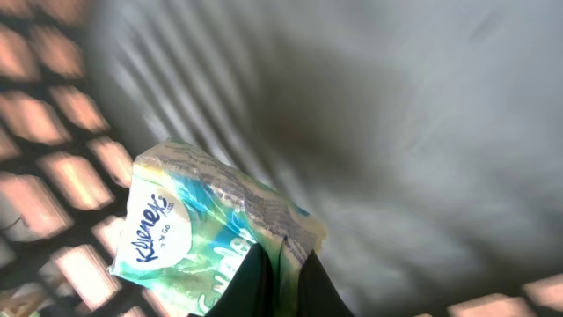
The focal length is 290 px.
What distance separates the point at x=516, y=222 from the camera (centimetres)?
Answer: 14.3 cm
Camera distance of the point at x=179, y=227 (centimetres)?
Answer: 9.7 cm
I'd like to know the distance between the point at x=179, y=227 and the point at x=135, y=137. Measure in centimetres.
Answer: 8.7 cm
Need depth of the point at x=537, y=255 from the camera. Measure in centimetres.
Answer: 14.1 cm
Tell me how far it is between the point at x=537, y=255 and the point at x=546, y=223. Measure in centimetres.
Answer: 1.7 cm
From this vantage point, how far off is the point at x=135, y=137 (centimetres)?
Answer: 16.1 cm
From where this photo was taken, how far away is the point at x=546, y=223 (centimetres)?
Answer: 14.0 cm
